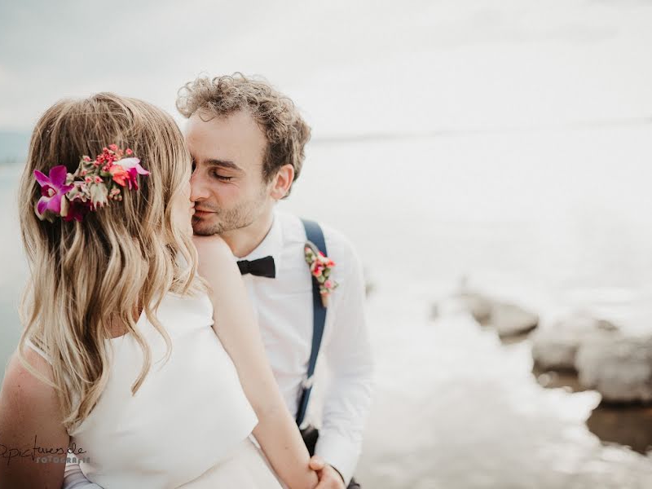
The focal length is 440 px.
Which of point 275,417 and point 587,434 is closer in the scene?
point 275,417

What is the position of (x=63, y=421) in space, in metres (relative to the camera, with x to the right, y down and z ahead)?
(-0.68, 0.46, 1.15)

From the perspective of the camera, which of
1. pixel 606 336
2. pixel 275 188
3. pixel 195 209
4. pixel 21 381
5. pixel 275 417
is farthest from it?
pixel 606 336

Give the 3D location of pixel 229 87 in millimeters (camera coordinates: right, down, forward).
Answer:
(-436, -709, 2007)

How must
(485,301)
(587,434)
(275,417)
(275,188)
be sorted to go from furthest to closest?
1. (485,301)
2. (587,434)
3. (275,188)
4. (275,417)

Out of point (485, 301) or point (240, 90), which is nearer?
point (240, 90)

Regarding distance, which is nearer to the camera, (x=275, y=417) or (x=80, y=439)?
(x=80, y=439)

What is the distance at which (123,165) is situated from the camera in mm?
1217

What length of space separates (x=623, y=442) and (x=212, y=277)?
3948 mm

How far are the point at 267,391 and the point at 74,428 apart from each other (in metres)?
0.58

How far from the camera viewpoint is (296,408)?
7.13 feet

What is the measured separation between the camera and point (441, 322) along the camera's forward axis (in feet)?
22.0

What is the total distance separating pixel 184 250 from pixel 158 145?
34 centimetres

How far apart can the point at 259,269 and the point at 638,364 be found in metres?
4.01

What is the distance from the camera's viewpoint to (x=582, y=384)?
4.48 metres

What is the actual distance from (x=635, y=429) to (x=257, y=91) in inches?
166

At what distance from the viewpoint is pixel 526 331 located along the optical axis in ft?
19.6

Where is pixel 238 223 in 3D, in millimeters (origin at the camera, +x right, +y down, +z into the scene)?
(-397, -95, 2014)

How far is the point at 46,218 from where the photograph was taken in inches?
49.1

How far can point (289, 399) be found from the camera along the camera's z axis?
2.14 metres

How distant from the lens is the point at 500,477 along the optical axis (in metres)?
3.64

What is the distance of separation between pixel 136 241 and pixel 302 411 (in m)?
1.24

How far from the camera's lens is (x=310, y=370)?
2.15 m
